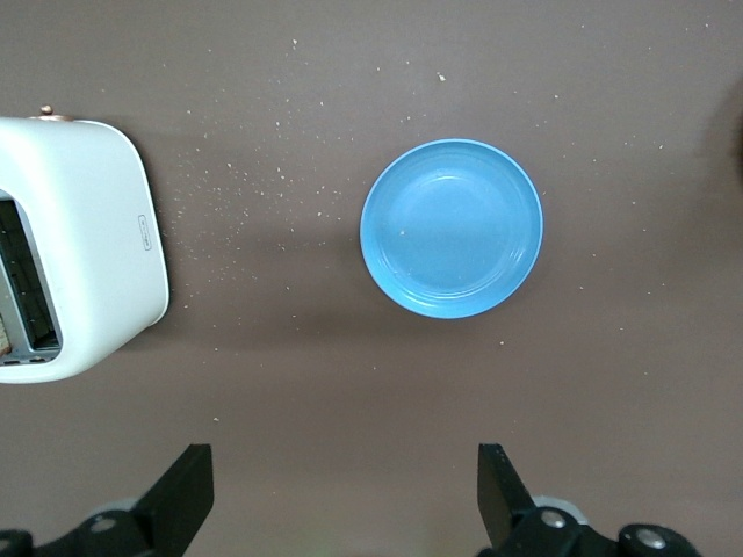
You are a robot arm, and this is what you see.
Pushed sideways the long way to the frame's border, which border does the white toaster hit, left or right? Answer in JSON.
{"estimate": "right"}
To line up the gripper with the white toaster, which way, right or left, should the white toaster be moved in the camera's view? Answer in JSON.
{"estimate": "right"}
